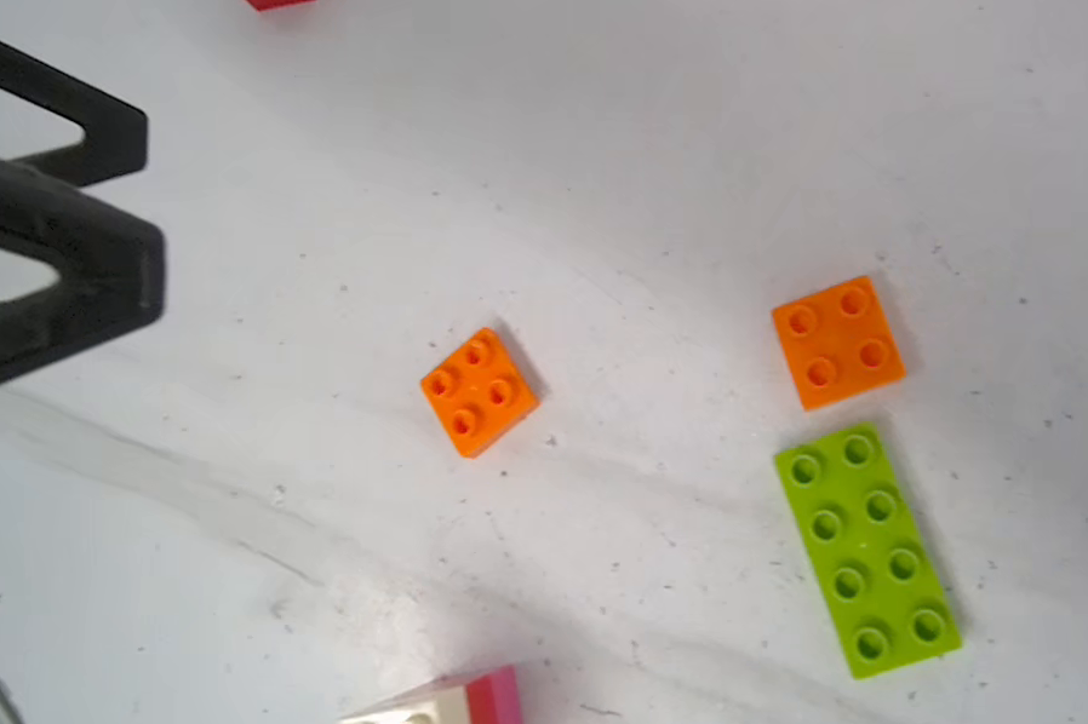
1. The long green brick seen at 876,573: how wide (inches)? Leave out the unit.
1.2
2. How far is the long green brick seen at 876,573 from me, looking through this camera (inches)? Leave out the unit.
9.3
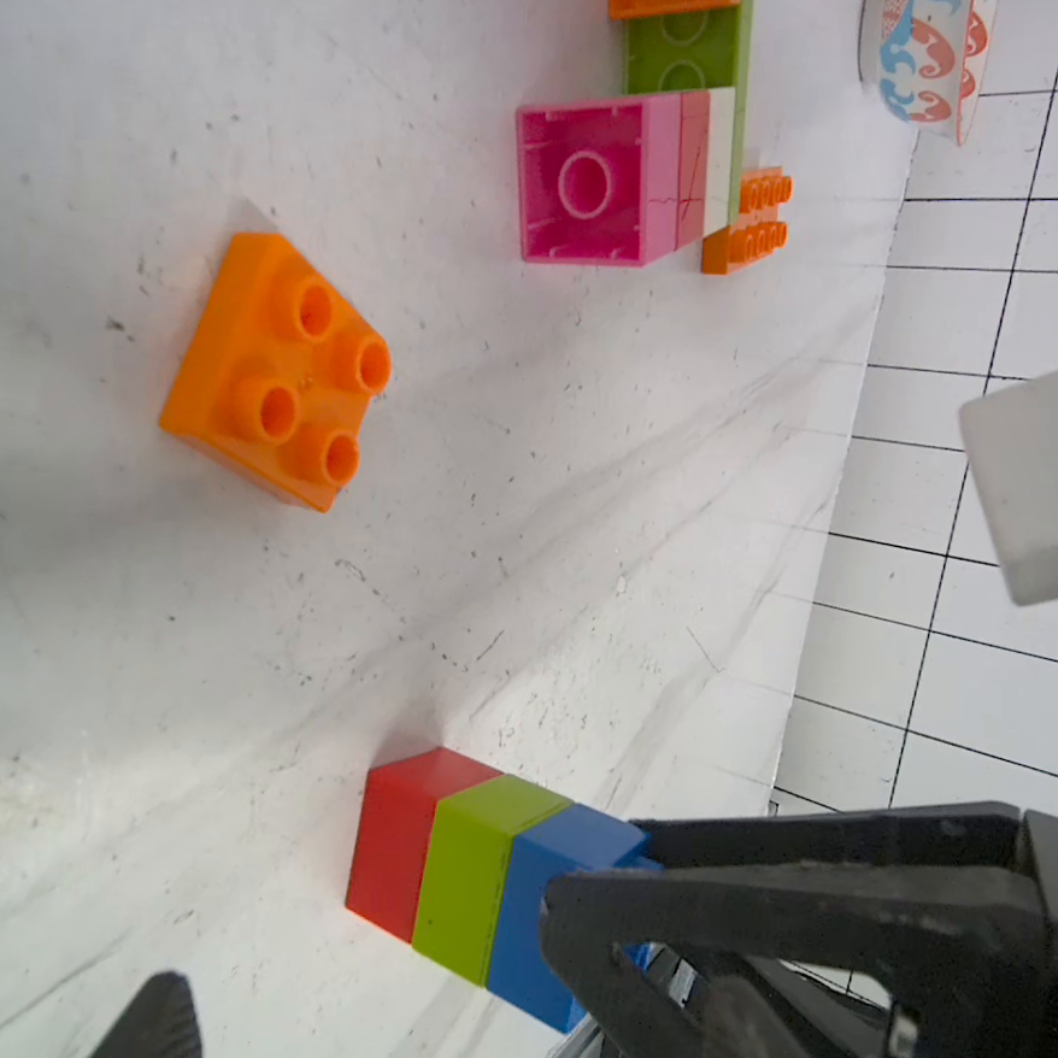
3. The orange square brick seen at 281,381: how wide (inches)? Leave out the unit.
1.2
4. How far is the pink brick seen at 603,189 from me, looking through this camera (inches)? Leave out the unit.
7.1
